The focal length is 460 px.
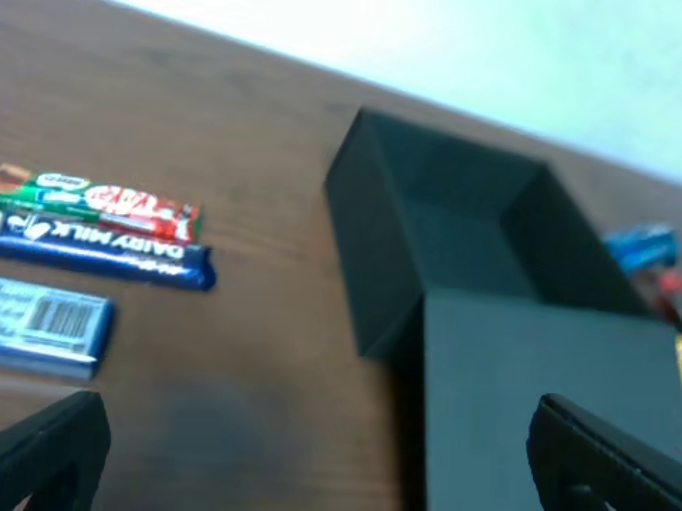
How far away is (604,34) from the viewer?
0.633 metres

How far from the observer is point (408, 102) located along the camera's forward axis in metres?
0.617

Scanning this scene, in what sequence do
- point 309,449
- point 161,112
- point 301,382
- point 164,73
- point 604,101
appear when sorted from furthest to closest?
point 604,101, point 164,73, point 161,112, point 301,382, point 309,449

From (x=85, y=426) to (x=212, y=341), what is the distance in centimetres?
18.2

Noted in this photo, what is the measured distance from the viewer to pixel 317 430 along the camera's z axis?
0.842ft

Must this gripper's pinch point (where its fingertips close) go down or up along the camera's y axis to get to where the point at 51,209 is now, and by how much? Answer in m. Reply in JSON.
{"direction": "up", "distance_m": 0.061}

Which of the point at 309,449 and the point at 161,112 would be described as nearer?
the point at 309,449

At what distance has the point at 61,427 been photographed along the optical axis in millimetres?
77

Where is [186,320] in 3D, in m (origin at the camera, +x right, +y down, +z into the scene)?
(-0.091, 0.038, 0.267)

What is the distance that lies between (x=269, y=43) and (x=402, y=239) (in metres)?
0.400

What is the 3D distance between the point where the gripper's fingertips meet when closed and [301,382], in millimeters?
183

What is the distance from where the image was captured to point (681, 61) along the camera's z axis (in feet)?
2.241

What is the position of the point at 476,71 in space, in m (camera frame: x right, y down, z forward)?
(0.185, -0.252, 0.640)

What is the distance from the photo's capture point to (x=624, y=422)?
0.894 ft

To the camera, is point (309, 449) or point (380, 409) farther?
point (380, 409)

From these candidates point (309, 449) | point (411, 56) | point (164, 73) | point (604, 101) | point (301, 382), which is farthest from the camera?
point (604, 101)

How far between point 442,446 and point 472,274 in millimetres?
217

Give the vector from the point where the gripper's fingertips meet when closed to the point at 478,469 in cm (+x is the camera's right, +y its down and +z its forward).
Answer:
(7.1, 6.7, 12.6)

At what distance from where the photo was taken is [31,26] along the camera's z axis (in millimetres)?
396

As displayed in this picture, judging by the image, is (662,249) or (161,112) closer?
(161,112)

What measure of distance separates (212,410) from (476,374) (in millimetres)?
140

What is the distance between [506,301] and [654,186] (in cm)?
69.1

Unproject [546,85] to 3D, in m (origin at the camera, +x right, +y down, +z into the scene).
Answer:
(0.294, -0.244, 0.677)

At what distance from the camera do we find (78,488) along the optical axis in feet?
0.274

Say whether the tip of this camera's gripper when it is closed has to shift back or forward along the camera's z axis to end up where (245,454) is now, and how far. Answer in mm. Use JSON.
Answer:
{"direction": "forward", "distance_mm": 136}

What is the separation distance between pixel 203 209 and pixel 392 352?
0.550ft

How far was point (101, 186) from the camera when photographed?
0.917ft
